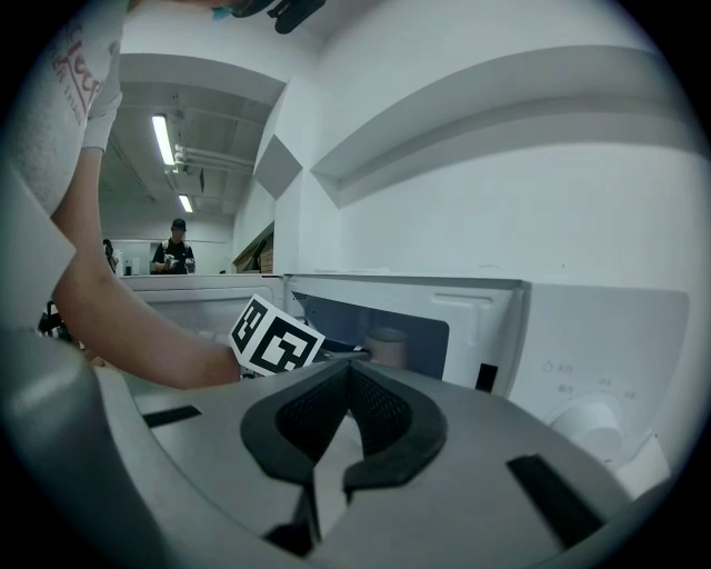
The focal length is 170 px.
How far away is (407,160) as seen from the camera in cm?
49.8

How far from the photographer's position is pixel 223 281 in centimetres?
24.0

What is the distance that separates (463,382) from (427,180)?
548 mm

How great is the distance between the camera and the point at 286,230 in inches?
31.27

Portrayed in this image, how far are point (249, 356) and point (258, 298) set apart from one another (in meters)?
0.066

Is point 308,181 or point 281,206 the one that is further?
point 281,206

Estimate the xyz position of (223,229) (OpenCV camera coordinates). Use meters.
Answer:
(-4.384, -1.707, 4.652)

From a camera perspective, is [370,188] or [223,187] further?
[223,187]

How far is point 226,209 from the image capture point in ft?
13.510

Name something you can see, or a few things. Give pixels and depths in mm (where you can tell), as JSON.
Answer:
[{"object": "control panel", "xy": [600, 367]}, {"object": "cup", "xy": [387, 345], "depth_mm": 272}]

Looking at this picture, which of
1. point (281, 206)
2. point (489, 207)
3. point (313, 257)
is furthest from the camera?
point (281, 206)

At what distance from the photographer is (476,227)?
36.9 centimetres

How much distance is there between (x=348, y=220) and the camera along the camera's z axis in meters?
0.748

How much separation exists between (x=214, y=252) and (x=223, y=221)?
3.574 feet

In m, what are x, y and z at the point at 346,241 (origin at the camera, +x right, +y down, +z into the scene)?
(-0.040, -0.180, 0.764)

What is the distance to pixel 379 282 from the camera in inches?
6.21

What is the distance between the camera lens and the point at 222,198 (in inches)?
148.36

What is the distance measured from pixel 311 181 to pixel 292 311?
0.640m
